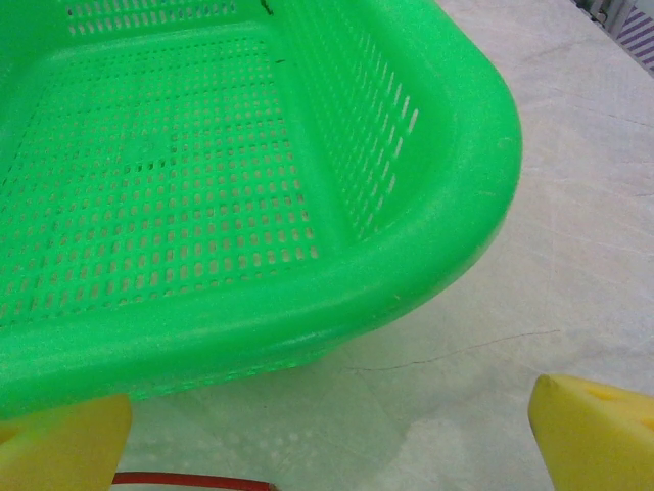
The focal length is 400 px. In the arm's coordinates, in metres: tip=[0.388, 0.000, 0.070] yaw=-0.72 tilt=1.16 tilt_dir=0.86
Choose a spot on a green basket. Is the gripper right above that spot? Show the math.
Green basket: at (243, 181)
Spot straight below the gripper: (328, 398)
Error right in the image ≈ -0.047 m
Error up in the image ≈ 0.137 m
Image right, in the arm's axes = (cos(yaw), sin(yaw)) = (cos(-0.72), sin(-0.72)) = (0.752, -0.659)
Image up, in the arm's axes = (-sin(yaw), cos(yaw)) = (0.659, 0.752)
Move = error right × image right + error up × image up = -0.047 × (0.752, -0.659) + 0.137 × (0.659, 0.752) = (0.055, 0.134) m
New position = tip + move = (0.388, 0.000) + (0.055, 0.134) = (0.443, 0.134) m
Distance to move = √(0.055² + 0.134²) = 0.145 m
Lined up (within 0.02 m)? 0.145 ≥ 0.02, so no
